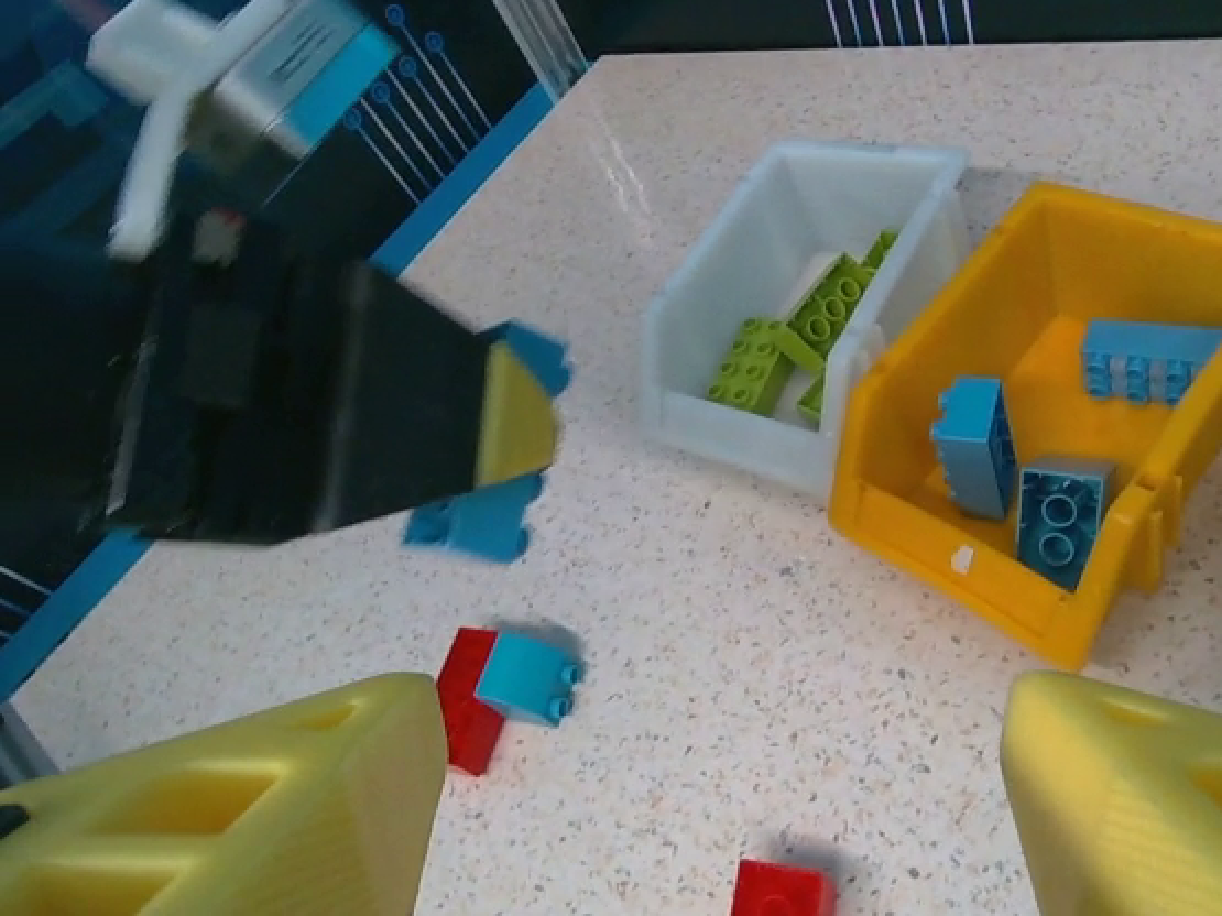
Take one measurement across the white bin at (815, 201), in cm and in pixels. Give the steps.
Real size ≈ 18.7 cm
Opposite edges: (706, 456), (886, 145)
Size in the image = √((886 - 706)² + (456 - 145)²) = 359 px
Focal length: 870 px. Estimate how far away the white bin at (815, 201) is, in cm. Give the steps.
Depth = focal length × real size / size in the image = 870 × 18.7 / 359 = 45.3 cm
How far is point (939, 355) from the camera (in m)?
0.374
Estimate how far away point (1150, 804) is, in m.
0.064
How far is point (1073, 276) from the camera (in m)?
0.406
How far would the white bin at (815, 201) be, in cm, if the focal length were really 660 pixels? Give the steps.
Depth = focal length × real size / size in the image = 660 × 18.7 / 359 = 34.4 cm
